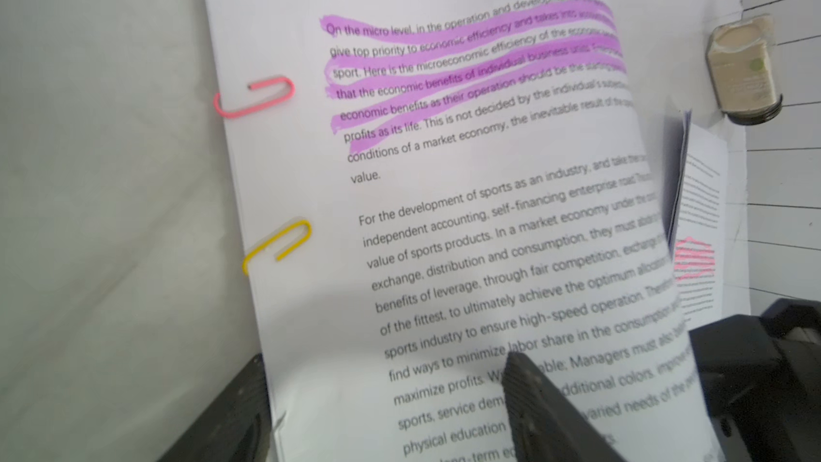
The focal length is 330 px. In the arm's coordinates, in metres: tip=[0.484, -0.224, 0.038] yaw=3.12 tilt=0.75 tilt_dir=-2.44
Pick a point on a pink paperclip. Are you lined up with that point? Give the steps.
Pink paperclip: at (278, 80)
Spot straight below the gripper: (374, 362)
Gap right in the image ≈ -0.025 m
Gap up in the image ≈ 0.078 m
Image right, in the arm's axes = (cos(yaw), sin(yaw)) = (cos(3.12), sin(3.12)) = (-1.000, 0.022)
Image up, in the arm's axes = (-sin(yaw), cos(yaw)) = (-0.022, -1.000)
Move = gap right · image right + gap up · image up = -0.025 · (-1.000, 0.022) + 0.078 · (-0.022, -1.000) = (0.023, -0.079) m
Goal = tip + move = (0.484, -0.224) + (0.023, -0.079) = (0.507, -0.303) m
Distance to move = √(0.023² + (-0.079)²) = 0.082 m
Lined up (within 0.02 m)? 0.082 ≥ 0.02, so no
